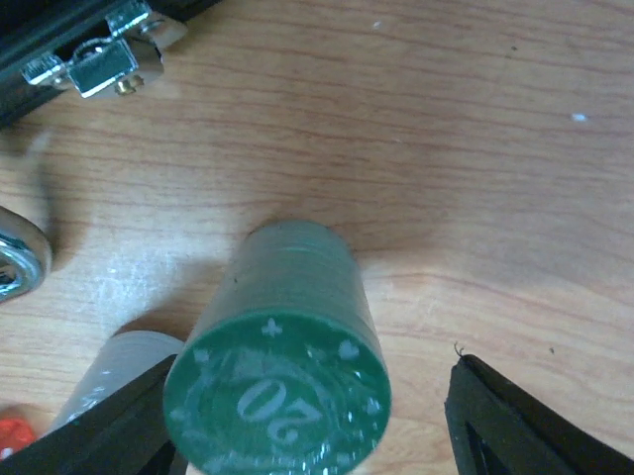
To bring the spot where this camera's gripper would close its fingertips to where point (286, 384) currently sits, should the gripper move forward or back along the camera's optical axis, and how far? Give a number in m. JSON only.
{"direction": "back", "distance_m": 0.033}

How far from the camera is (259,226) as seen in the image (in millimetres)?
112

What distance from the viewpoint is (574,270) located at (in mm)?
115

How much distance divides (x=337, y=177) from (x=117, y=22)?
61mm

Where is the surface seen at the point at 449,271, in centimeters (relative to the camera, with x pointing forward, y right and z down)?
(11.6, 3.9, 1.0)

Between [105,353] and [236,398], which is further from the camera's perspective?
[105,353]

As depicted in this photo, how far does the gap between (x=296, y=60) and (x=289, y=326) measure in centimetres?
6.8

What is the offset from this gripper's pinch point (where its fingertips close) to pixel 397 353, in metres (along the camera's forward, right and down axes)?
(0.032, 0.025, 0.004)

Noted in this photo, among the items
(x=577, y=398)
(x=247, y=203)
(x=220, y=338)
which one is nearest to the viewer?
(x=220, y=338)

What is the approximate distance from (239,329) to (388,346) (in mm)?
77

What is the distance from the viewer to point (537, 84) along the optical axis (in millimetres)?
97

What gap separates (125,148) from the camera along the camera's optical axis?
105mm

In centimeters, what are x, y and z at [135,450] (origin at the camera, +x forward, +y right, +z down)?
(6.4, -3.0, 3.6)

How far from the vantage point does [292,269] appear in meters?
0.078

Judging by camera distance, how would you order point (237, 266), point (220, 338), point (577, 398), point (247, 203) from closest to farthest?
point (220, 338) < point (237, 266) < point (247, 203) < point (577, 398)

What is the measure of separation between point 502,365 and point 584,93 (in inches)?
3.34

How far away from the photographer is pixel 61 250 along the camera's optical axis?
117 mm

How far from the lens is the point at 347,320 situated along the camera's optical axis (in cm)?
6.5

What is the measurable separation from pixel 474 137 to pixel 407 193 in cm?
2.2

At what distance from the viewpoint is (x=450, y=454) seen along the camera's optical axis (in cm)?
14.2

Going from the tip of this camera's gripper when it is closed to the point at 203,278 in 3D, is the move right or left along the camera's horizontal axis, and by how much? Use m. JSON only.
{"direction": "left", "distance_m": 0.036}

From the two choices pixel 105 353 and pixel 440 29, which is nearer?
pixel 440 29

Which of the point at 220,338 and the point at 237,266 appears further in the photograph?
the point at 237,266

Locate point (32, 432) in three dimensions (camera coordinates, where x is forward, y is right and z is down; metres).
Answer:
(0.143, -0.106, 0.073)

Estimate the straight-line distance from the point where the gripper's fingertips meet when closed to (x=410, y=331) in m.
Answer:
0.040

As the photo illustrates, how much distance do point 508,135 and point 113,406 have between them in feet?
0.353

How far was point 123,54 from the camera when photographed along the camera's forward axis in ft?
0.228
